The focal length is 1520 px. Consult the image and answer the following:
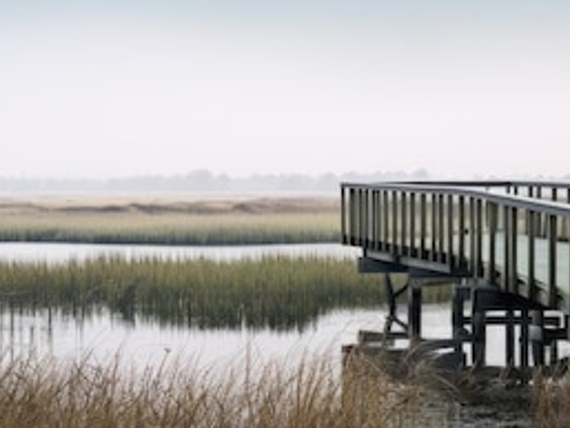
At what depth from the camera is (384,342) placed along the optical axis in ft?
64.3

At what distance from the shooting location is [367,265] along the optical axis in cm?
2240

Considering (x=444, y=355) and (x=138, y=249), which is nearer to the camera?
(x=444, y=355)

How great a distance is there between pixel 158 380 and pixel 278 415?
1.32 metres

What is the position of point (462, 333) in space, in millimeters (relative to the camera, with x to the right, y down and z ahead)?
(2178, 1470, 18648)

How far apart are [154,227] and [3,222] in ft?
23.8

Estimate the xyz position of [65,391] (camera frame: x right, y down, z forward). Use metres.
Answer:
(-1.42, 1.14, 9.77)

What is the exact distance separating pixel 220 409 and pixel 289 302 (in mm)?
14404

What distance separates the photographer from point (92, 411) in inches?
336

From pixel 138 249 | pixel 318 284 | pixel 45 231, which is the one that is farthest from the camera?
pixel 45 231

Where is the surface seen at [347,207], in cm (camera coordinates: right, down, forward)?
(98, -10, 2404)

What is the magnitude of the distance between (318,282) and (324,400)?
1685 cm

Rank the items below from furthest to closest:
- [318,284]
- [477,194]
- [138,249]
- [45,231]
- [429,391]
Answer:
[45,231] > [138,249] > [318,284] > [477,194] > [429,391]

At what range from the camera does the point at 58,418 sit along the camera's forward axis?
8.46 metres

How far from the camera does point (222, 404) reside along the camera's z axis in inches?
313

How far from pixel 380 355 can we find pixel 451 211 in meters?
1.90

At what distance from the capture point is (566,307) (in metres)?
13.8

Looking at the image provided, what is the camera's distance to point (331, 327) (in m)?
20.3

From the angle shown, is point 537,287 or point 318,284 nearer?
point 537,287

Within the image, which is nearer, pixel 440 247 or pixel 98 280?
pixel 440 247

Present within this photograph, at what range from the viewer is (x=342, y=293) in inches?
956

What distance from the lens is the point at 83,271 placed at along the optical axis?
2555cm

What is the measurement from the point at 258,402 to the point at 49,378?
5.53 feet
